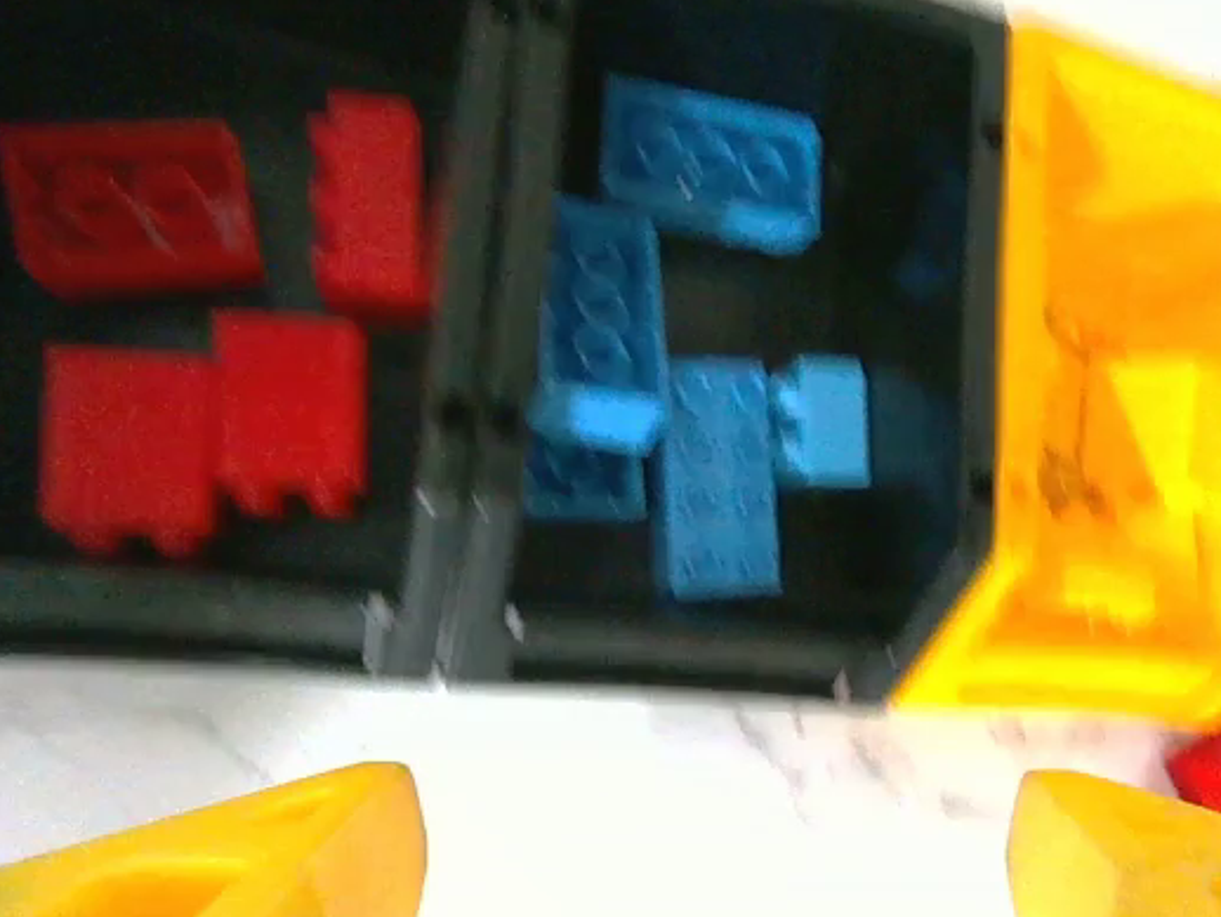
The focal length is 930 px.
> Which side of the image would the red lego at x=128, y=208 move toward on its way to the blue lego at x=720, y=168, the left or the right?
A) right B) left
A) right
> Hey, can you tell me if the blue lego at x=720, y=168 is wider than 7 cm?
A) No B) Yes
A) No
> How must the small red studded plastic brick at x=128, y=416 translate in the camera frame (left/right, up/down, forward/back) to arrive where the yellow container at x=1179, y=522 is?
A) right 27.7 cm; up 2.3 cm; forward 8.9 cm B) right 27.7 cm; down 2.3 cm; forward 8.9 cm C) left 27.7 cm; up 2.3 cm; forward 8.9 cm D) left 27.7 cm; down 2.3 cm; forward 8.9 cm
B) right 27.7 cm; down 2.3 cm; forward 8.9 cm
